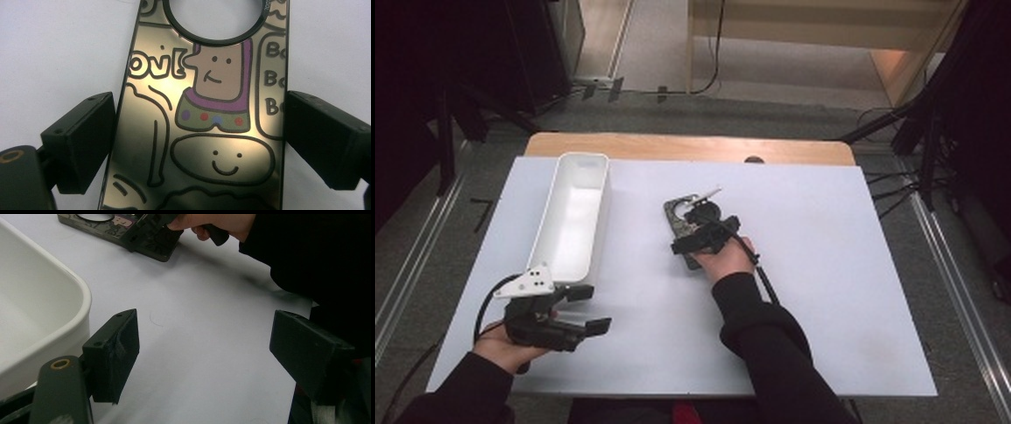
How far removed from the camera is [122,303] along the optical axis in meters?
0.207

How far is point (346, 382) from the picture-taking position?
68 mm

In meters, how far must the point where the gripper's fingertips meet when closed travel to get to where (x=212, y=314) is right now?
0.127

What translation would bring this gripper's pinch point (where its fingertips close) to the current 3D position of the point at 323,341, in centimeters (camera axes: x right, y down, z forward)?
(4.2, 0.7, -4.1)

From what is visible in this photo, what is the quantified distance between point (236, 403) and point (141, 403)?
0.278 ft

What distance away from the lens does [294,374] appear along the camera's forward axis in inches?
3.43

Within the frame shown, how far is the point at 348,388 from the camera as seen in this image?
66 mm

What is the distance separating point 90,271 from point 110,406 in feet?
0.514

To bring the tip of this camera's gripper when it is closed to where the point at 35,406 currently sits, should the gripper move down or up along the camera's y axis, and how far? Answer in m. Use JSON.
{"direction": "down", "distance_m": 0.020}

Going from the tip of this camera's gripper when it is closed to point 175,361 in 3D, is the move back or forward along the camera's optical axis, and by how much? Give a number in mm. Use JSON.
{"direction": "forward", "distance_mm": 70}

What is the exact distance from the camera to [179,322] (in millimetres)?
213

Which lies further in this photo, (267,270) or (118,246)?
(267,270)

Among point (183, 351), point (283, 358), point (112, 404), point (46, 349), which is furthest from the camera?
point (183, 351)

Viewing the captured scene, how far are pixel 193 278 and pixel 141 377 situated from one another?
0.527 ft

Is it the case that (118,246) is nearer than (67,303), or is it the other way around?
(67,303)

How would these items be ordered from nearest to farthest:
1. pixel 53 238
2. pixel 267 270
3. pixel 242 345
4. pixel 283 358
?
1. pixel 283 358
2. pixel 242 345
3. pixel 53 238
4. pixel 267 270

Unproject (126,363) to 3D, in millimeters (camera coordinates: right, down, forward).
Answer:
(-25, 19, 81)

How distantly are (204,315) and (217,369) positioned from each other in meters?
0.068

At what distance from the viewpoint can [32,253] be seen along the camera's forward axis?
94 millimetres

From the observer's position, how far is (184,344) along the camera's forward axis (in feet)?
0.645

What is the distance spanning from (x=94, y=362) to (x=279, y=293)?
312 millimetres

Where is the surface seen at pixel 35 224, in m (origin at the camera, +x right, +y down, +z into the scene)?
(-0.197, -0.125, 0.248)

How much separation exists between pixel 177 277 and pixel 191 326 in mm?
83

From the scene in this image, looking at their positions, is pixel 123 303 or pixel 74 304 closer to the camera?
pixel 74 304

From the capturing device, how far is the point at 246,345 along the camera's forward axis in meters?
0.220

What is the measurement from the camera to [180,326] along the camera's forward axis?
211 millimetres

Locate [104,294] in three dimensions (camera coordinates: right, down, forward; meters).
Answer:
(-0.088, -0.026, 0.208)
